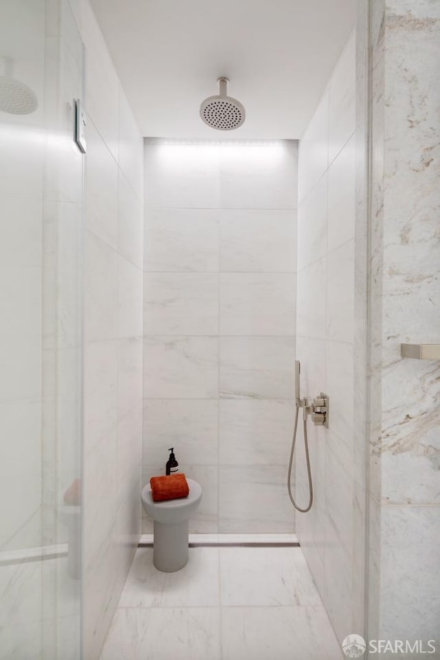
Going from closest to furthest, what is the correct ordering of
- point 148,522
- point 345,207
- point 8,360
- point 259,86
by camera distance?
point 8,360
point 345,207
point 259,86
point 148,522

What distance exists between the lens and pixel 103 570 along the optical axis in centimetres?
135

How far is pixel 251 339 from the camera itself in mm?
2150

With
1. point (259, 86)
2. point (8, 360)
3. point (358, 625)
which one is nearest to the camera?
point (8, 360)

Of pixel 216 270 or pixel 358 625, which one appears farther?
pixel 216 270

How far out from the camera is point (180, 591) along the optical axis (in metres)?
1.66

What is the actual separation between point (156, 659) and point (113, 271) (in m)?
1.43

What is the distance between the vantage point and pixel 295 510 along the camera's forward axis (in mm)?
2137

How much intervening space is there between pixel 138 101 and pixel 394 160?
1.35 m

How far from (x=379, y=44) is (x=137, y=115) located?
1317 millimetres

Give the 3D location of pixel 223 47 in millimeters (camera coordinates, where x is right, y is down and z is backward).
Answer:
(11, -1040, -1362)

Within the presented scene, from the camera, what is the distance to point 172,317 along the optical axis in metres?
2.14

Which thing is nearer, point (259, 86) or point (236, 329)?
point (259, 86)

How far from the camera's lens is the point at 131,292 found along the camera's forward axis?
1848 mm

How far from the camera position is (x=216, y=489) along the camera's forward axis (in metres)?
2.14

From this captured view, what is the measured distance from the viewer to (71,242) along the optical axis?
0.83 meters

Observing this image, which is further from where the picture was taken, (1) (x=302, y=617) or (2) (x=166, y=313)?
(2) (x=166, y=313)

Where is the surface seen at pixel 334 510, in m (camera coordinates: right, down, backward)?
(0.44, 0.70, -1.43)

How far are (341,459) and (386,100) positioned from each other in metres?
1.12

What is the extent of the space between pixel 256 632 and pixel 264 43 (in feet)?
7.28

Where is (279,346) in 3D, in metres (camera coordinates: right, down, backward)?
(0.35, 0.09, -2.16)

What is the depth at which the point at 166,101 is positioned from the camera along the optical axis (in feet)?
5.64

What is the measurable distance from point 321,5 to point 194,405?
1.82 meters
